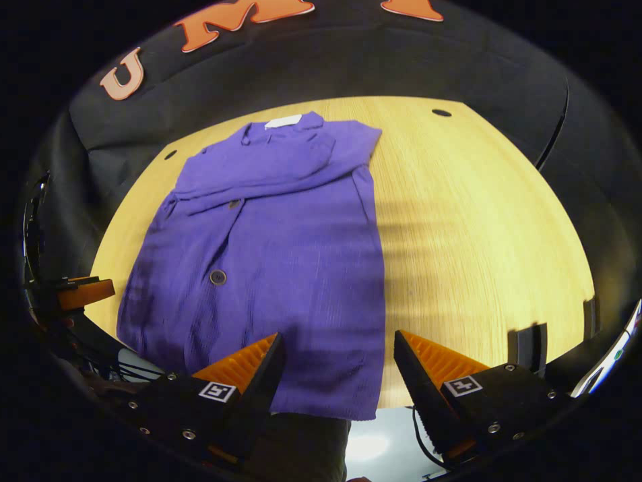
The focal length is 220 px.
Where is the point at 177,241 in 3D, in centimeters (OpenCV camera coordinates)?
(-21.8, -0.1, 27.9)

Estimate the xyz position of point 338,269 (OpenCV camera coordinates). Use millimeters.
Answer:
(18, 33, 223)

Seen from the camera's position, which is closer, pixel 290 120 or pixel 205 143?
pixel 290 120

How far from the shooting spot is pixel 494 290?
0.590ft

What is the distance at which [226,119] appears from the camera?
58.8 centimetres

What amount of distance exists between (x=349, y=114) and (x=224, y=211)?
399 mm

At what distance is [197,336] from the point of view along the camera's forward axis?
0.191m

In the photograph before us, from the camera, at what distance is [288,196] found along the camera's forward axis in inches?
11.58

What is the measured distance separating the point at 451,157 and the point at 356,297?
32.3cm

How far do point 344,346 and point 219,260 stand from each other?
0.181 m

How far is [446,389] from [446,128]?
533 mm

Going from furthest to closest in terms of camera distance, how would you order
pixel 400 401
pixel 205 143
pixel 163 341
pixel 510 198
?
pixel 205 143, pixel 510 198, pixel 163 341, pixel 400 401

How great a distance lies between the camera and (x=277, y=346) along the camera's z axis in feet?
0.419

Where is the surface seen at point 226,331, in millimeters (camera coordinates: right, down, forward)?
(-101, 107, 196)

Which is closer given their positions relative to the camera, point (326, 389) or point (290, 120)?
point (326, 389)

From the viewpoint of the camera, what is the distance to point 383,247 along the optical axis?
0.237 m

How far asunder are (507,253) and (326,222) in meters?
0.239

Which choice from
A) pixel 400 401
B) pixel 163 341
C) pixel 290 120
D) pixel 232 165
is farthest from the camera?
pixel 290 120

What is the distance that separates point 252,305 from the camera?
0.692 ft

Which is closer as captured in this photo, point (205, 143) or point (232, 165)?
point (232, 165)

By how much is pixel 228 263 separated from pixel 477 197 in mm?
355

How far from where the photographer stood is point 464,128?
1.213 feet

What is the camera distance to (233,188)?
1.023ft
